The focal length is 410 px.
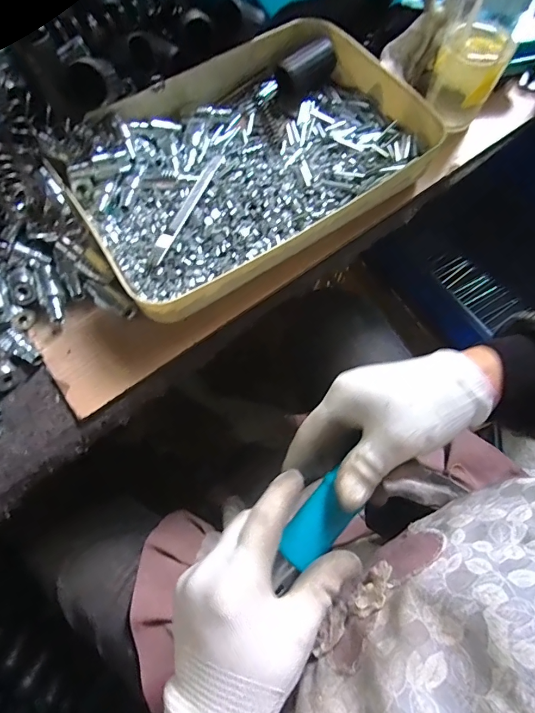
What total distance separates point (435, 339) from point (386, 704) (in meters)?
0.61

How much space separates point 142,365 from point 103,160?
183mm

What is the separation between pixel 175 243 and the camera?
0.34m

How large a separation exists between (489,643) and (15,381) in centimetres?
35.7

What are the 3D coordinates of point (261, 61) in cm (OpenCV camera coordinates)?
(-0.6, -31.2, 42.8)

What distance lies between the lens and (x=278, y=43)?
0.42 metres

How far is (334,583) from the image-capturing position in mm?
241

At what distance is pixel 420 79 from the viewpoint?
0.43 metres

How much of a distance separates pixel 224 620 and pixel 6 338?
277 mm

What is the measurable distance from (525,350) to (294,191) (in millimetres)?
224

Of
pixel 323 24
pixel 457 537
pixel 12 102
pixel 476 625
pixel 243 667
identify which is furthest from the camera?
pixel 323 24

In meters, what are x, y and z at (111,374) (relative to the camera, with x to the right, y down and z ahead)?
(-0.129, 0.015, 0.335)

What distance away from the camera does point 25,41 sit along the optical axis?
1.040ft

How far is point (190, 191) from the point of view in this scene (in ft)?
1.22

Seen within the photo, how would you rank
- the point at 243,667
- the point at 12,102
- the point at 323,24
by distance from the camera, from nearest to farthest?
1. the point at 243,667
2. the point at 12,102
3. the point at 323,24

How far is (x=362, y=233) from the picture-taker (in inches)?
15.45

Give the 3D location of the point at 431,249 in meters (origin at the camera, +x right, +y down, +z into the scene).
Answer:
(0.373, -0.244, 0.920)

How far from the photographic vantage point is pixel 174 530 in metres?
0.48

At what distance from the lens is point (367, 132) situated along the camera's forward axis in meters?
0.41

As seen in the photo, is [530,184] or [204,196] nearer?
[204,196]

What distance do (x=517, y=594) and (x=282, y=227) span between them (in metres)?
0.29

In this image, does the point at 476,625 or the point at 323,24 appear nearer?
the point at 476,625

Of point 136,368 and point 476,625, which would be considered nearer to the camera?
point 476,625
